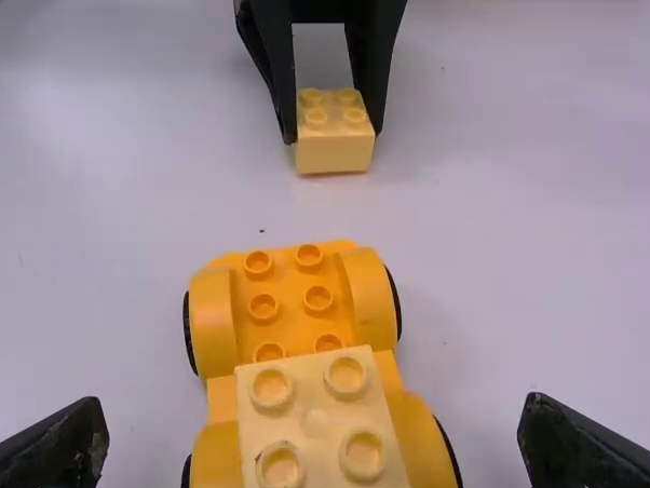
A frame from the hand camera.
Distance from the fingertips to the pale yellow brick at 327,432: 10mm.
